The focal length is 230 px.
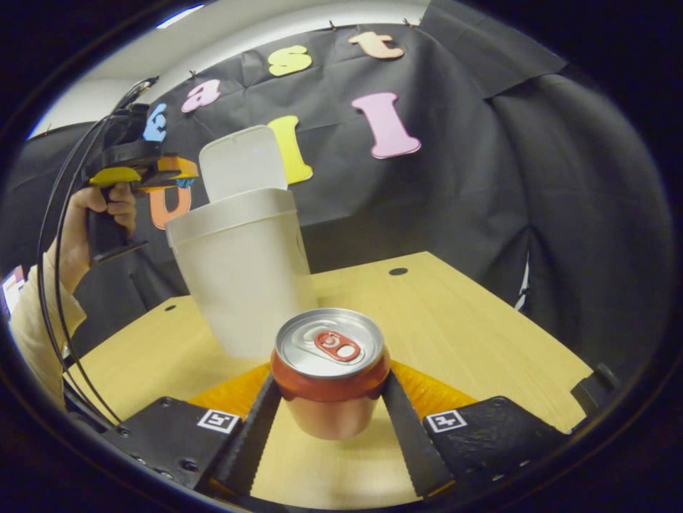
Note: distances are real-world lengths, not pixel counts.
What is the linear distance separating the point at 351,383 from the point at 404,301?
38.1cm

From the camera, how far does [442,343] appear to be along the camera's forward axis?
11.37 inches

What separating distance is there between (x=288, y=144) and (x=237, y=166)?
0.350 m

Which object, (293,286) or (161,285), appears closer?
(293,286)

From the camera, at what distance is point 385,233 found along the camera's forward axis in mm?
733

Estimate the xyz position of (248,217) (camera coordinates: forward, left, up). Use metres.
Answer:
(0.282, 0.123, 0.059)

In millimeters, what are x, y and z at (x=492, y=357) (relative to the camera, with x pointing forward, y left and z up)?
(221, -200, -146)

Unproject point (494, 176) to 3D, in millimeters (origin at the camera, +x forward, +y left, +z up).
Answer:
(604, -527, 316)

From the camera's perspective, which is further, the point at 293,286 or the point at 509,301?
the point at 509,301

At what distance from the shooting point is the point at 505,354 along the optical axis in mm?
214

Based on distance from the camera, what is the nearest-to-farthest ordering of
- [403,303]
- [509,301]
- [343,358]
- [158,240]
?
[343,358], [403,303], [509,301], [158,240]

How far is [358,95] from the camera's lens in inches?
24.34

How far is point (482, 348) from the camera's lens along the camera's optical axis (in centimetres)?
24.7

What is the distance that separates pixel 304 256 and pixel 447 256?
52.8 cm

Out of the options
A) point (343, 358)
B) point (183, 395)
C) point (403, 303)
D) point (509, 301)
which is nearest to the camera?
point (343, 358)

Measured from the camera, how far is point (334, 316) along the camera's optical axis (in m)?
0.122

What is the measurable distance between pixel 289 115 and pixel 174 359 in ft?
3.013

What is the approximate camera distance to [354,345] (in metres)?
0.104

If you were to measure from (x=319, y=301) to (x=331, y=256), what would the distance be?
0.252 meters

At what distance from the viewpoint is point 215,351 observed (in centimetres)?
37.3

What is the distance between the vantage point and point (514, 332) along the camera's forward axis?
0.809ft

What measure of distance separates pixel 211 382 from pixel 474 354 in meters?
0.406

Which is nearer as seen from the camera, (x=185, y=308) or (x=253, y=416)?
(x=253, y=416)
